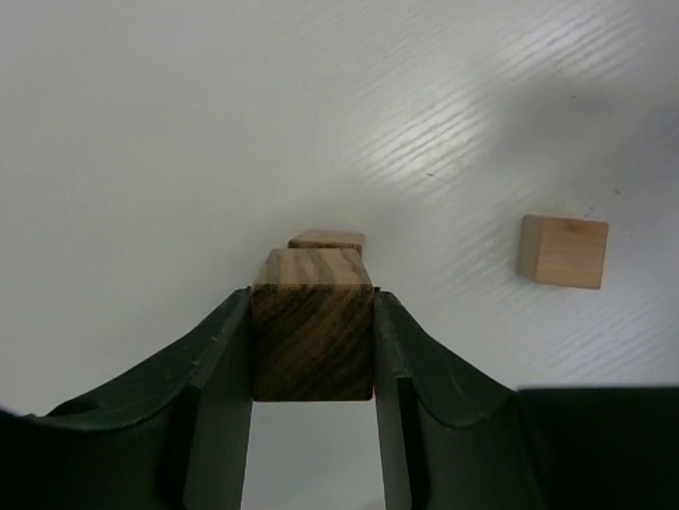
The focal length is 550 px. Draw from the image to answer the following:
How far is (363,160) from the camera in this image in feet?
0.881

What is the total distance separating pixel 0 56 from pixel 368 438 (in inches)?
10.72

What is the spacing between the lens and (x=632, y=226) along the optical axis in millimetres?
264

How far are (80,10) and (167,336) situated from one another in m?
0.172

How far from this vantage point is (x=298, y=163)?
0.271m

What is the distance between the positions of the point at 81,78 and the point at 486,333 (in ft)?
0.794

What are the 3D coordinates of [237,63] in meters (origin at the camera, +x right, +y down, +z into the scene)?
(-0.051, -0.095, 0.267)

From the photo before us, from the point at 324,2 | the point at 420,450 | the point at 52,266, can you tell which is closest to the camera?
the point at 420,450

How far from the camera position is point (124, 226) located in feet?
0.916

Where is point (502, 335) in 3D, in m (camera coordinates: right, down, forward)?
(0.082, 0.040, 0.273)

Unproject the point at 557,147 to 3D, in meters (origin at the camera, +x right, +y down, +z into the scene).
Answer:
(0.106, -0.053, 0.262)

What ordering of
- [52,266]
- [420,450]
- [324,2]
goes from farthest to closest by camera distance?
[52,266], [324,2], [420,450]

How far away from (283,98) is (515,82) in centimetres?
11.4

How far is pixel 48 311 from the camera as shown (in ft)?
0.939

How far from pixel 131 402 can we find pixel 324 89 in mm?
218

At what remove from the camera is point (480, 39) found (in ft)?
0.849

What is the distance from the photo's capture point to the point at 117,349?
0.286 metres

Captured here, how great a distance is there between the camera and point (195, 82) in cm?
26.9

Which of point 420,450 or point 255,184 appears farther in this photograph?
point 255,184

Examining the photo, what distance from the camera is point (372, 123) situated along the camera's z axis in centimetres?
26.6

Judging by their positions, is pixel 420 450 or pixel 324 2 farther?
pixel 324 2

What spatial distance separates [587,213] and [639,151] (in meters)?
0.038
